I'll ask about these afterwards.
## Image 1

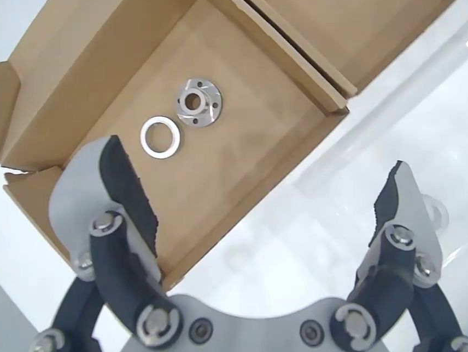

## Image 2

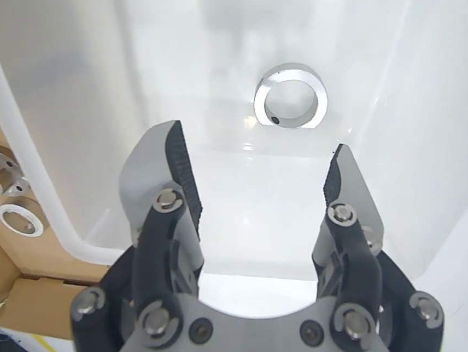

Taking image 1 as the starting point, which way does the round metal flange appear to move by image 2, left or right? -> right
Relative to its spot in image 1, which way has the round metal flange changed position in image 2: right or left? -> right
